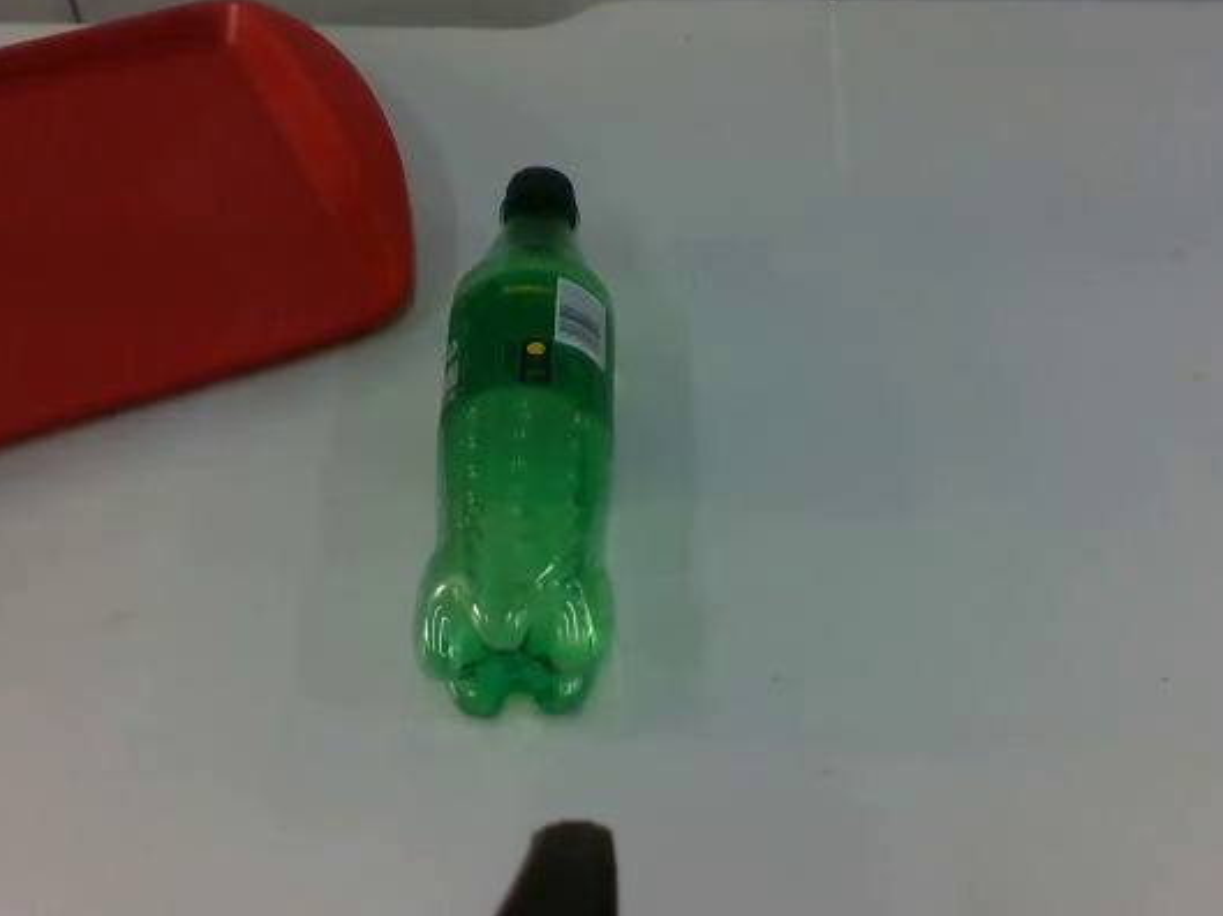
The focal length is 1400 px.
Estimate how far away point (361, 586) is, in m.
0.492
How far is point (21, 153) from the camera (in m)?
0.647
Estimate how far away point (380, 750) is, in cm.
45.0
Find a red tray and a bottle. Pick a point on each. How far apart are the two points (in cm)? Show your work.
Red tray: at (135, 209), depth: about 62.0 cm
Bottle: at (514, 591), depth: about 42.6 cm
Offset in the image plane: about 24.0 cm
Depth offset = 62.0 - 42.6 = 19.4 cm
Total distance = sqrt(offset in the image plane^2 + depth offset^2) = sqrt(24.0^2 + 19.4^2) = 30.9 cm
